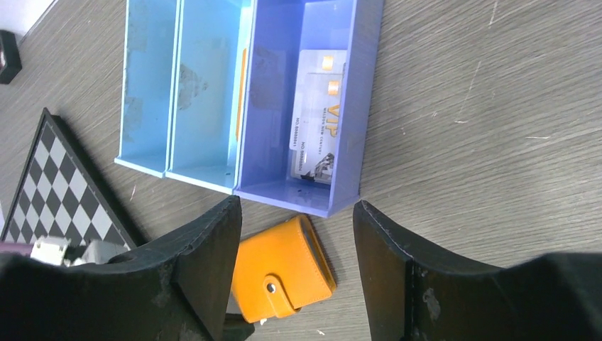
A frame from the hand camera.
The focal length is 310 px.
In camera coordinates, the orange cover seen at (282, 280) has a depth of 27.7 centimetres.
Seen from the wrist camera, the orange cover is offset from the fingertips by 1.5 centimetres to the left.
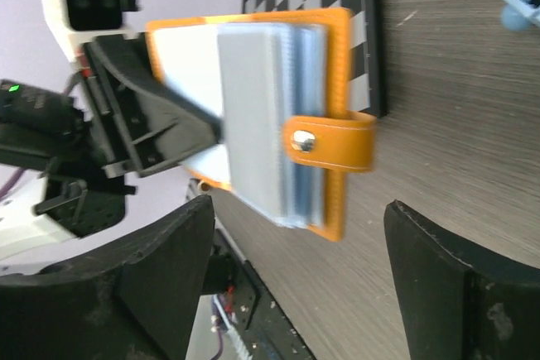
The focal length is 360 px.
In camera coordinates, the card holder seen at (341, 152) has a depth of 14.0 centimetres.
Seen from the wrist camera, the card holder seen at (341, 152) is offset from the fingertips by 1.7 centimetres to the right.
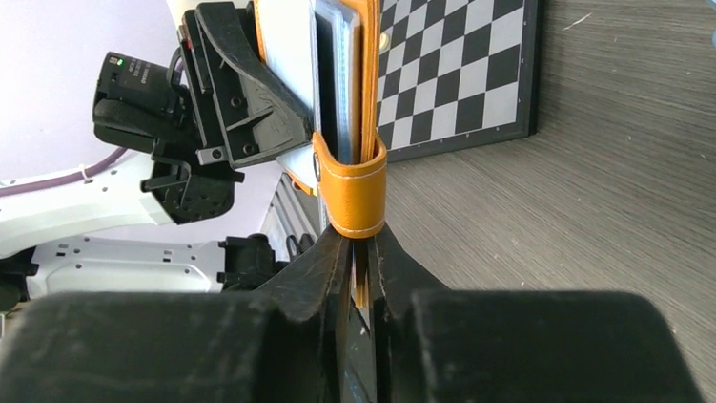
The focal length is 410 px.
In camera coordinates, the card holder seen at (352, 185) has a depth of 10.4 centimetres.
